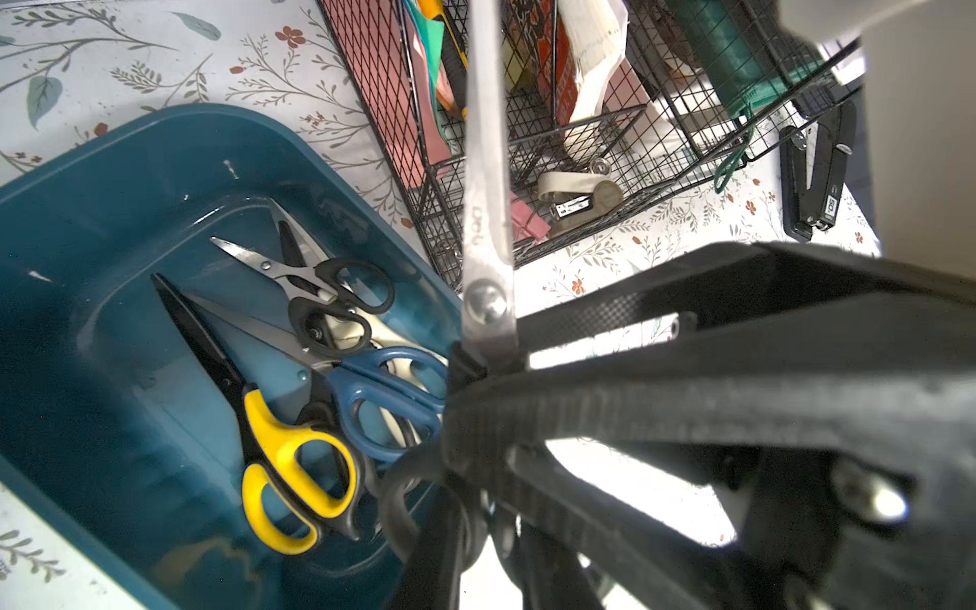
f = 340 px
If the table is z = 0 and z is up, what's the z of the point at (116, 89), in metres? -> About 0.000 m.
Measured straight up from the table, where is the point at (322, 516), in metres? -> About 0.025 m.
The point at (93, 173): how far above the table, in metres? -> About 0.056 m.
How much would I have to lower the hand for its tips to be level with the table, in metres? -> About 0.144 m.
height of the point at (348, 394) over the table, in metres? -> About 0.035 m.
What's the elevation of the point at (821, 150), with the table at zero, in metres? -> About 0.035 m.
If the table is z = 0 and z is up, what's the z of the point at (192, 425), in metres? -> About 0.000 m.
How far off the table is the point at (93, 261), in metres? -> About 0.016 m.
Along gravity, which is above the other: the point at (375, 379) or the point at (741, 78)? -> The point at (741, 78).
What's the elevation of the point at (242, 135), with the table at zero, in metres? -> About 0.051 m.
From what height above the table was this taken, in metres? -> About 0.244 m.
